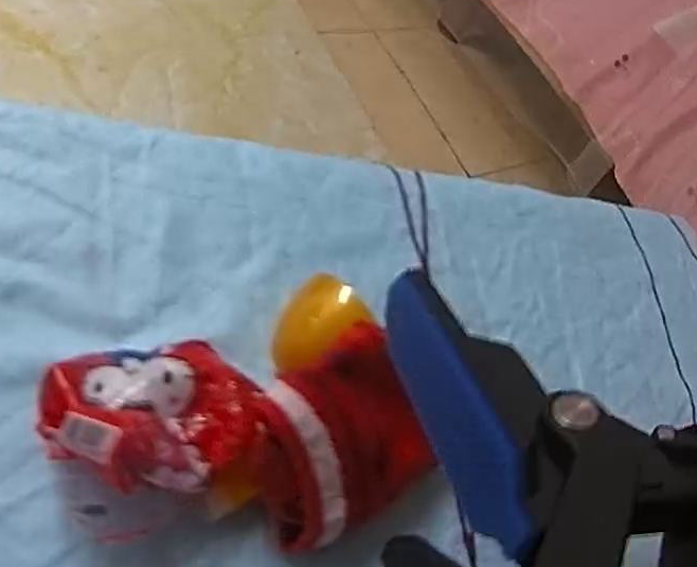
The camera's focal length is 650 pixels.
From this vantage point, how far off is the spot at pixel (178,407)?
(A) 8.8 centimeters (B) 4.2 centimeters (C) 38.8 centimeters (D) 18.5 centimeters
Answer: D
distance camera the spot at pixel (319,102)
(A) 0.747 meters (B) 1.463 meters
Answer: B
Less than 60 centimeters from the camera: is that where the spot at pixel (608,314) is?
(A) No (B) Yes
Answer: B
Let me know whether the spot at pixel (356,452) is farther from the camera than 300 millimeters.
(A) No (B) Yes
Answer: A
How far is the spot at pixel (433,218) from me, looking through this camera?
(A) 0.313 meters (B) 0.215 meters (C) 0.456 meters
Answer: A
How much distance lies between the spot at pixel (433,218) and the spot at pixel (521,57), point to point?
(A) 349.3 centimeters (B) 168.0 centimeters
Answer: B
